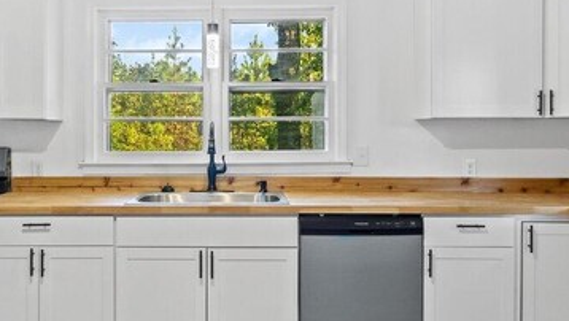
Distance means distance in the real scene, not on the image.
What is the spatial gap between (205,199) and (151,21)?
1149 millimetres

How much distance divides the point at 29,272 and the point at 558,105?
2857 millimetres

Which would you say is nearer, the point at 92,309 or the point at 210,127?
the point at 92,309

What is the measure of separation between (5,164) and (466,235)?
256 centimetres

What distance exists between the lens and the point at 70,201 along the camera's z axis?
2.94 metres

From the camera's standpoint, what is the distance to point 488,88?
3.30 meters

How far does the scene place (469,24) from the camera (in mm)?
3292

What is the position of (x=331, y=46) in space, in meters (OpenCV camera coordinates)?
(0.28, -0.69, 3.63)

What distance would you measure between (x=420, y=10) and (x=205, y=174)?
1571 millimetres

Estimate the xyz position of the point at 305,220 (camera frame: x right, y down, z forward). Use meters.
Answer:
(0.10, 0.29, 2.93)

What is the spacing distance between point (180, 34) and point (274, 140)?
2.88 feet

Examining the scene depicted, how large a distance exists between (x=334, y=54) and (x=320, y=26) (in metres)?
0.21

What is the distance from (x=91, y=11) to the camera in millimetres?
3465

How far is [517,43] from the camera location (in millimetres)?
3290

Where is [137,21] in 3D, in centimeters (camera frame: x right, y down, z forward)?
(-90, -85, 357)

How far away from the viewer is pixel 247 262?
2921mm

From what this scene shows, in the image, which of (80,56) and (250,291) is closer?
(250,291)

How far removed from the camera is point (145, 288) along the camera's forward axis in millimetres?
2887

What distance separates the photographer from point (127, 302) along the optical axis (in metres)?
2.88

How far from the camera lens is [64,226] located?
2.85m

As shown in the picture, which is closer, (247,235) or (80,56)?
(247,235)
